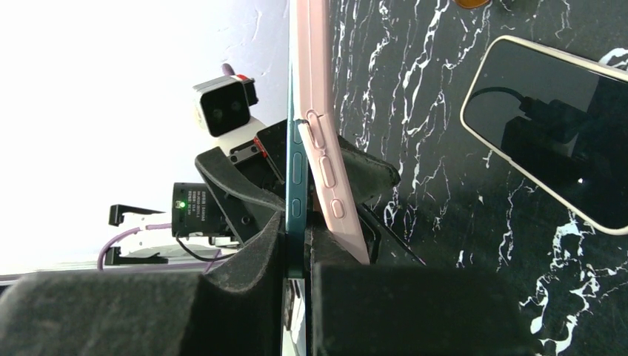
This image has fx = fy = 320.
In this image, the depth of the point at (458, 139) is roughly 299 mm.
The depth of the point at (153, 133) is 686 mm.
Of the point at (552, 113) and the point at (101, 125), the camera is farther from the point at (101, 125).
